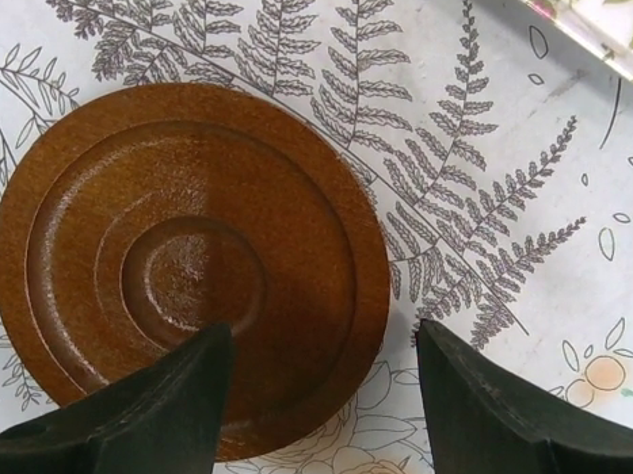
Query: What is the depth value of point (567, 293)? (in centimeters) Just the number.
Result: 15.4
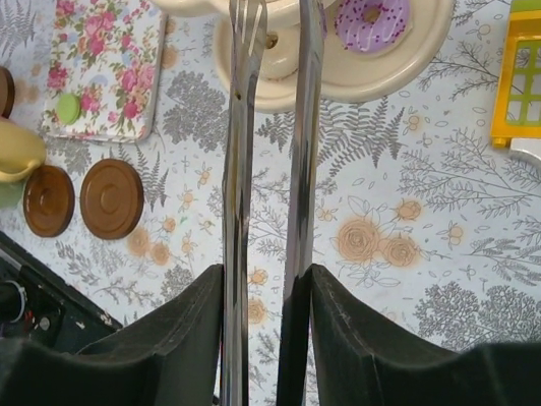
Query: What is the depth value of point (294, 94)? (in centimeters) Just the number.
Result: 42.5
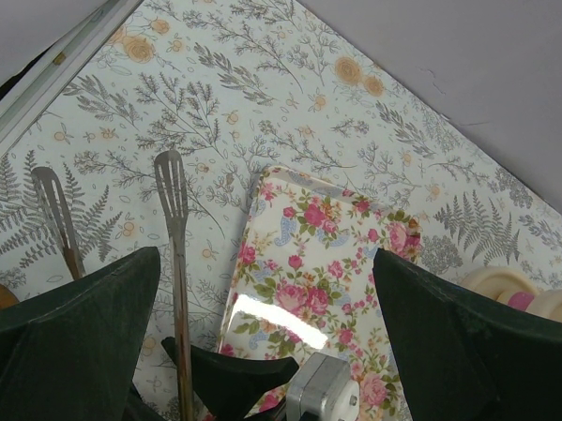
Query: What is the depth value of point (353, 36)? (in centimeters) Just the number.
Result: 48.2
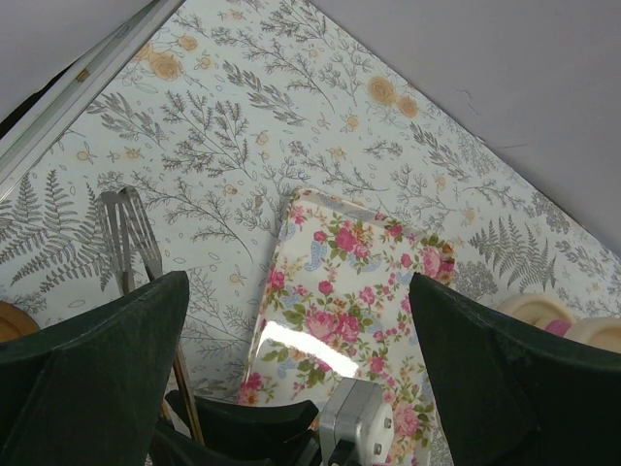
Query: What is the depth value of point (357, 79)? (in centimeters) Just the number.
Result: 46.7
